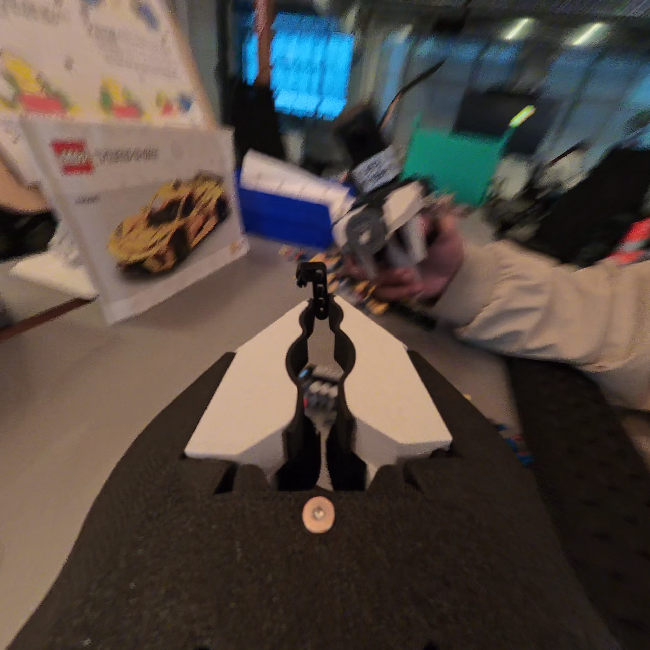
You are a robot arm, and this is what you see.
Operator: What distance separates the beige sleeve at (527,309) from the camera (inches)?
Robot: About 12.4 in
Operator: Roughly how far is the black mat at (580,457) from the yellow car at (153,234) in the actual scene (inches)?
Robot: About 18.6 in
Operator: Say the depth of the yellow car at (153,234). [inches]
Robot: About 12.7 in
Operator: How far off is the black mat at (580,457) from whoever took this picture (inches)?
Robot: About 8.7 in
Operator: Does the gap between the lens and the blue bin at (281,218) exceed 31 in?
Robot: No
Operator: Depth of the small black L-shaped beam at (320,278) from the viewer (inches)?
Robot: About 5.2 in
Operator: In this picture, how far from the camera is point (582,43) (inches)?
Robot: About 161.1 in
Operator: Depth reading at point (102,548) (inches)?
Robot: About 1.9 in
